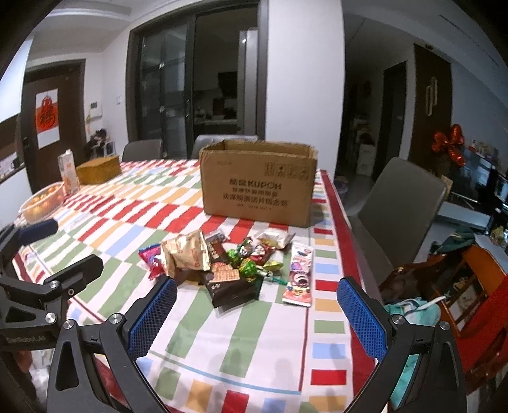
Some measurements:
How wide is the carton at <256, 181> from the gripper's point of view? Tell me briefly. The span of the carton at <256, 181> from edge to edge is 8.9 inches.
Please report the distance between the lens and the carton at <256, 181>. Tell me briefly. Along the camera's viewing axis, the carton at <256, 181> is 14.6 inches out.
